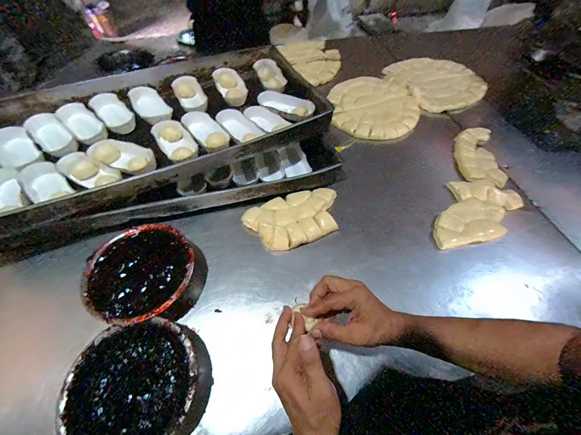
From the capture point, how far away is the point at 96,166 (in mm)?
561

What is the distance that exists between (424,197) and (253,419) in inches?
23.29

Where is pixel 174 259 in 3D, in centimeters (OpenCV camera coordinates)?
(-21.1, 7.7, 47.3)

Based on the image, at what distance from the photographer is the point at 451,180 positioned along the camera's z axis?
2.172 ft

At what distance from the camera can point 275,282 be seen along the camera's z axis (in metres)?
0.519

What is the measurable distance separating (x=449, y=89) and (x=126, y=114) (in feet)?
3.274

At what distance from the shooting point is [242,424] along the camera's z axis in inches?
15.83

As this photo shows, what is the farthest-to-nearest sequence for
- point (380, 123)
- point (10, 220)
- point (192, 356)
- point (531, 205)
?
point (380, 123)
point (531, 205)
point (10, 220)
point (192, 356)

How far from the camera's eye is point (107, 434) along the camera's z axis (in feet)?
1.164

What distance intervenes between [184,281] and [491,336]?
45.9 centimetres

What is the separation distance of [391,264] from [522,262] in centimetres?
26.5

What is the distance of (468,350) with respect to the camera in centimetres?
32.3

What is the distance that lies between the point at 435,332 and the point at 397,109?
0.704m

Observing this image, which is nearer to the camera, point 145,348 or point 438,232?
point 145,348

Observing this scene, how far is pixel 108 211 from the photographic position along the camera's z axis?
530 millimetres

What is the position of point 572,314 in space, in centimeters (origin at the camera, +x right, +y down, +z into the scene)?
(52.7, 18.2, 48.8)

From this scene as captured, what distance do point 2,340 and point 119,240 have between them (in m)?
0.283

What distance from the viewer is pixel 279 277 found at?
0.525 meters

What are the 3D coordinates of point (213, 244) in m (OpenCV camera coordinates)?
(-0.167, 0.059, 0.570)

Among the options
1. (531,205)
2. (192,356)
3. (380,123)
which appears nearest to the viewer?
(192,356)

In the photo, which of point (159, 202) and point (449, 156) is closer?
point (159, 202)

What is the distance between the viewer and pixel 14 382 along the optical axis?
0.473 meters

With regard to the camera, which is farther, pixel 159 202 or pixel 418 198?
pixel 418 198
